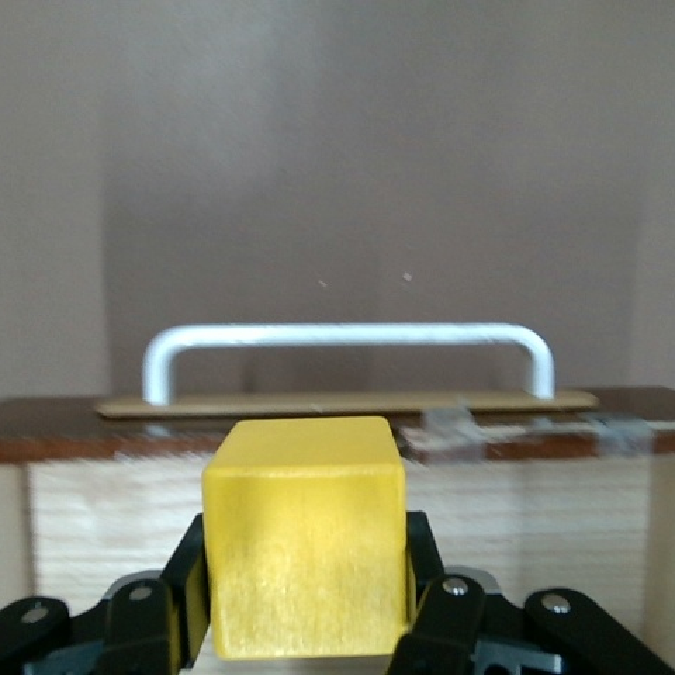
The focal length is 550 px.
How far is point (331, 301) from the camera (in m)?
0.357
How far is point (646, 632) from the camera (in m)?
0.274
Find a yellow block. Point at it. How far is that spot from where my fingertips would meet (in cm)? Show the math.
Where the fingertips would meet: pixel (310, 537), depth ~ 16.4 cm
Yellow block: pixel (303, 535), depth ~ 13.5 cm
Ahead = object depth - fingertip depth = 13.5 - 16.4 = -2.9 cm
Right of the fingertips ~ 0.0 cm
Down from the fingertips ~ -1.1 cm
Distance = sqrt(ahead**2 + right**2 + down**2) = sqrt((-2.9)**2 + 0.0**2 + (-1.1)**2) = 3.1 cm
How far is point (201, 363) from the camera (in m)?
0.356
